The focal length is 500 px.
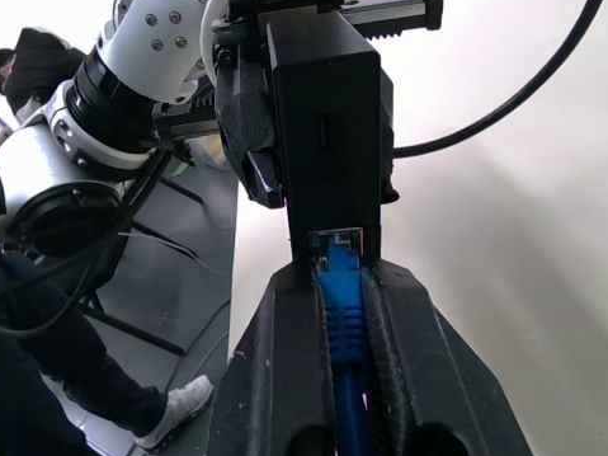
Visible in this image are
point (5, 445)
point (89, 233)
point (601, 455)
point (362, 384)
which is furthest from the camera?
point (5, 445)

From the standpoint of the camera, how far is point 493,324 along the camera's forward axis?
0.243 meters

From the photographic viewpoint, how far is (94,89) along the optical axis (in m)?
0.257

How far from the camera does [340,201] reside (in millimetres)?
95

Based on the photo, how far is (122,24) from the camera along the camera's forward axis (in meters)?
0.235

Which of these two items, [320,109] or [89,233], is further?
[89,233]

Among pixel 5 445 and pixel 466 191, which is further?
pixel 5 445

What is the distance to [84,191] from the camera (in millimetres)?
279

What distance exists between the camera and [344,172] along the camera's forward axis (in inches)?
3.64

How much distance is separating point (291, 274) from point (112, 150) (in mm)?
224

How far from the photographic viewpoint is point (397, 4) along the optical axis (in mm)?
153

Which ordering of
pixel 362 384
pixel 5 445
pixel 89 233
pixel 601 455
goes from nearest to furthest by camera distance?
1. pixel 362 384
2. pixel 601 455
3. pixel 89 233
4. pixel 5 445

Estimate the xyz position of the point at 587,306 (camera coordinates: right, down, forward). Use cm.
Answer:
(12.4, 3.5, 22.4)

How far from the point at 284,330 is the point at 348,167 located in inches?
1.40

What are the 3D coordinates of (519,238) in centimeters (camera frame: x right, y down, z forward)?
(11.5, 0.5, 27.0)

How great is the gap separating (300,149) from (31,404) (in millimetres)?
952

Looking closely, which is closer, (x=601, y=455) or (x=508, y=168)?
(x=601, y=455)

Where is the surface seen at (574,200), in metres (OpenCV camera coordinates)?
(0.142, -0.015, 0.268)

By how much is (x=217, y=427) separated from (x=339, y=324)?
0.027 meters

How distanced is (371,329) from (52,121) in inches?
10.15

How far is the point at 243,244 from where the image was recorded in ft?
1.204

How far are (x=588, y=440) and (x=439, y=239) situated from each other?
134mm

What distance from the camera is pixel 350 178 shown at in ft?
0.306
